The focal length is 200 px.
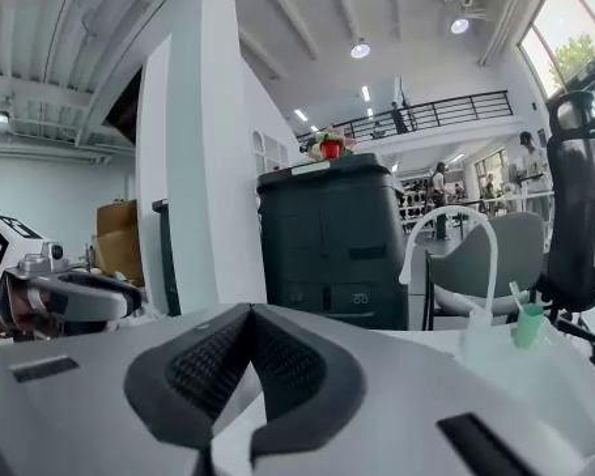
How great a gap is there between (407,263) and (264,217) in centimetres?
52.8

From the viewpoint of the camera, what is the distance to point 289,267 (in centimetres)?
76.9

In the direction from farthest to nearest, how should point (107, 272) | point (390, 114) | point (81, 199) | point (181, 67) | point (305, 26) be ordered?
1. point (390, 114)
2. point (305, 26)
3. point (81, 199)
4. point (107, 272)
5. point (181, 67)

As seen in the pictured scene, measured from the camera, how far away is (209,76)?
0.479m

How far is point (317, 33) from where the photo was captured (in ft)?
11.088

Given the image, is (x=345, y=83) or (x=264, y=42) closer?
(x=264, y=42)

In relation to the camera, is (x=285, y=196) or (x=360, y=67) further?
(x=360, y=67)

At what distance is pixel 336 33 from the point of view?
338.9 cm

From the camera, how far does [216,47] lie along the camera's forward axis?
1.629 feet

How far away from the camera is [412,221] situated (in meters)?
5.410

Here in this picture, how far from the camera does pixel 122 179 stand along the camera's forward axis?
2.849 metres

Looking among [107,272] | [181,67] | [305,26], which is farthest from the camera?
[305,26]

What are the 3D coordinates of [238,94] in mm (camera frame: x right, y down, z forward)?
(-211, -556, 621)

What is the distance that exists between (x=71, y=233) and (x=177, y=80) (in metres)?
3.785

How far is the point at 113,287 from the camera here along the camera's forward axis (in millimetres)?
170

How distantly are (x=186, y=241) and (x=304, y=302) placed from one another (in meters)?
0.484

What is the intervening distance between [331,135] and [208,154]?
1.340 ft

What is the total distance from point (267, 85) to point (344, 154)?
5936 mm

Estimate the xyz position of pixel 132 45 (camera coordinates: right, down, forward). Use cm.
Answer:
(-127.7, -155.9, 77.6)

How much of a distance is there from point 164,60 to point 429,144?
19.929ft

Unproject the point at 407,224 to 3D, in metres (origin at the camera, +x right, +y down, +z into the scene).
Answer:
(3.174, -0.318, 5.565)

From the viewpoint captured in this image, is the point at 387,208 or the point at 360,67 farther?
the point at 360,67

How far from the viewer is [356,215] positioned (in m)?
0.671
